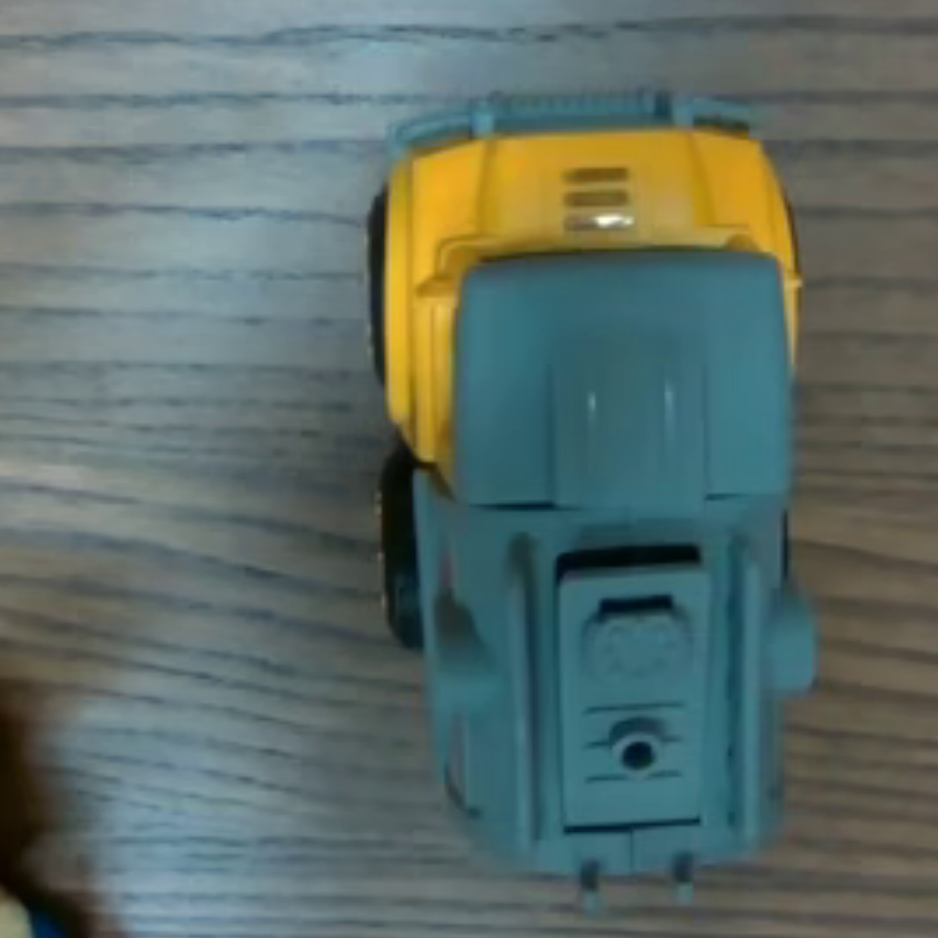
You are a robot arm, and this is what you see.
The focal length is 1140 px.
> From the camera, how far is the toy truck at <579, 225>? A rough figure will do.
15 cm
